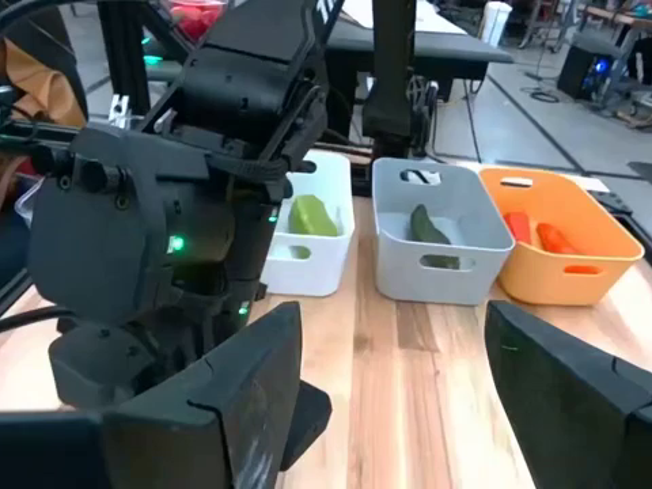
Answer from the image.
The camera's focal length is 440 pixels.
From the fingertips, the distance to the white basket @ x=295, y=276 comes to 34 centimetres.
To be level with the orange basket @ x=545, y=277, the gripper must still advance 33 centimetres.
From the hand's current position, the orange basket @ x=545, y=277 is to the right.
